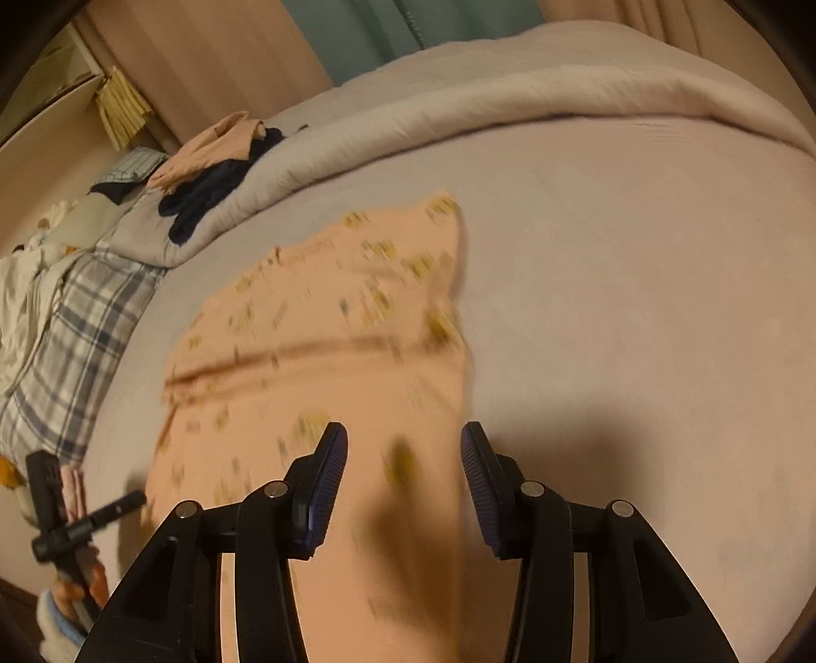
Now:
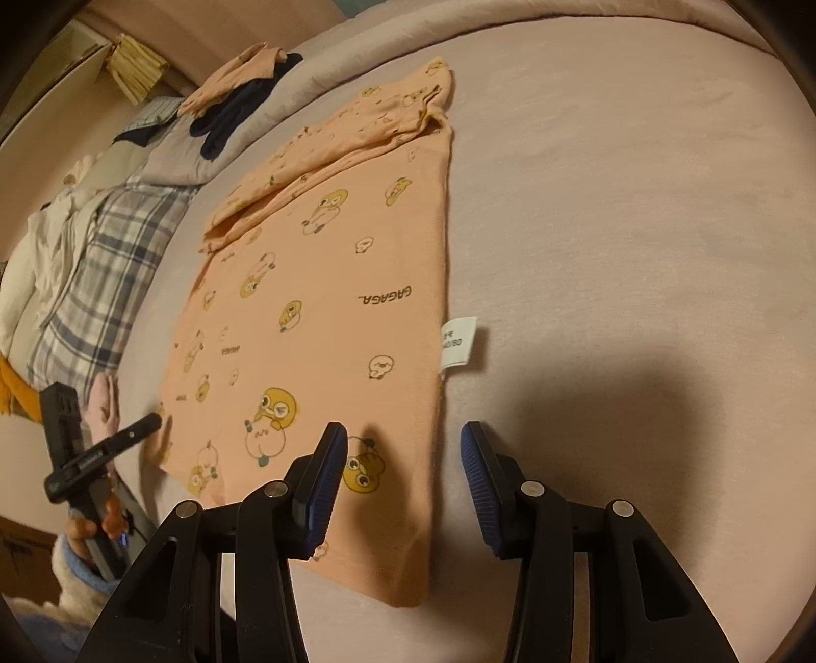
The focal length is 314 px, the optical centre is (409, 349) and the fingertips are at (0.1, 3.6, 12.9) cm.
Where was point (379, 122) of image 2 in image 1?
[369, 300]
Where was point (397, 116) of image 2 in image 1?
[393, 300]
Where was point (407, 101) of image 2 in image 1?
[406, 275]
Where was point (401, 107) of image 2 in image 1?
[398, 283]
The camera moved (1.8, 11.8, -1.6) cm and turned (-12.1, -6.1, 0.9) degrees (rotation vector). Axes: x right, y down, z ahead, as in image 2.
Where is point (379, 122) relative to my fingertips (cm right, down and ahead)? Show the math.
Match in image 1: (369, 300)
Lens distortion: too large to triangulate
Estimated depth ≈ 21.7 cm
Right of the camera ≈ -2.6 cm
Down from the camera ≈ -19.5 cm
Offset = (right, down, depth) - fingertips = (-2.6, -19.5, 21.7) - (0.1, 3.6, 12.9) = (-2.7, -23.1, 8.8) cm
Between the fingers? no
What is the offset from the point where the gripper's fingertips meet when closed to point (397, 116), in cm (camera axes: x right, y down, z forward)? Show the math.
Match in image 1: (393, 300)
Lens distortion: too large to triangulate
Estimated depth ≈ 20.4 cm
Right of the camera ≈ -1.0 cm
Down from the camera ≈ -19.0 cm
Offset = (right, down, depth) - fingertips = (-1.0, -19.0, 20.4) - (0.1, 3.6, 12.9) = (-1.1, -22.6, 7.5) cm
Between the fingers? no
